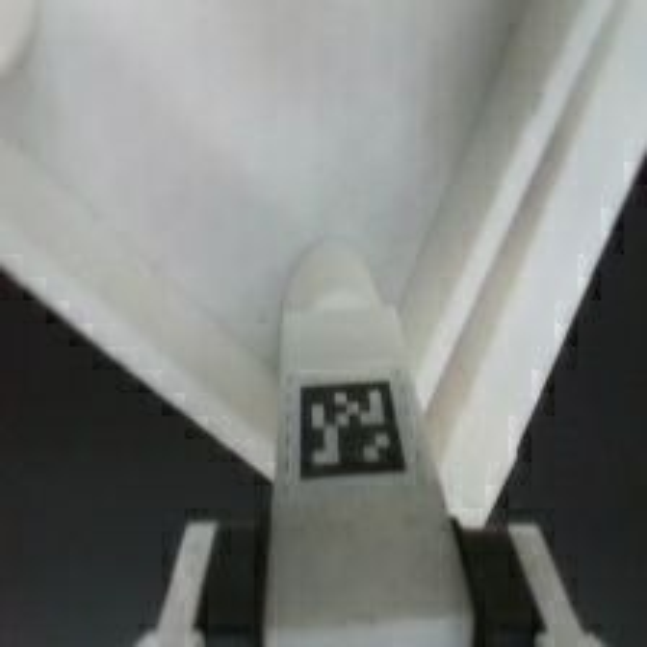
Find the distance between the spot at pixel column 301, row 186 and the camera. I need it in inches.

5.7 inches

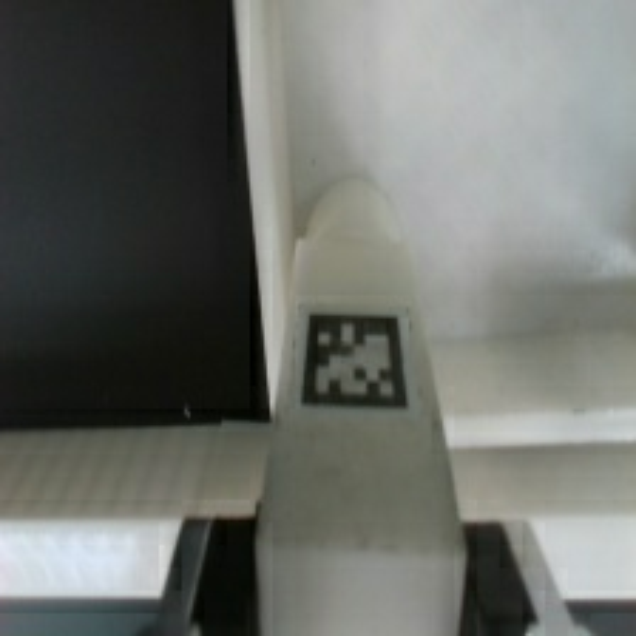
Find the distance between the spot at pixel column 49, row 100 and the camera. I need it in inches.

5.8 inches

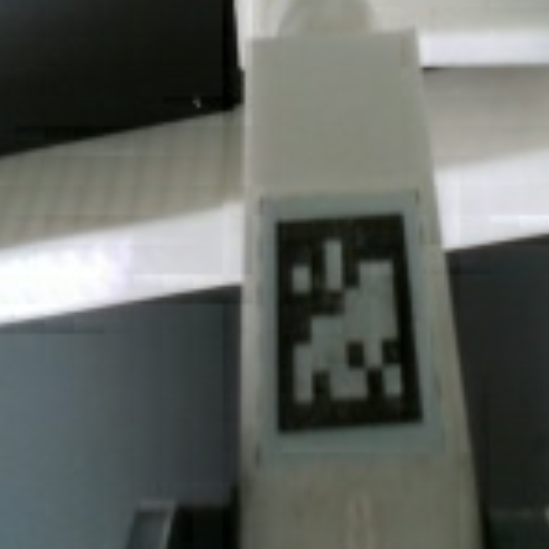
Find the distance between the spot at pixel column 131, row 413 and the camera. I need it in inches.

11.6 inches

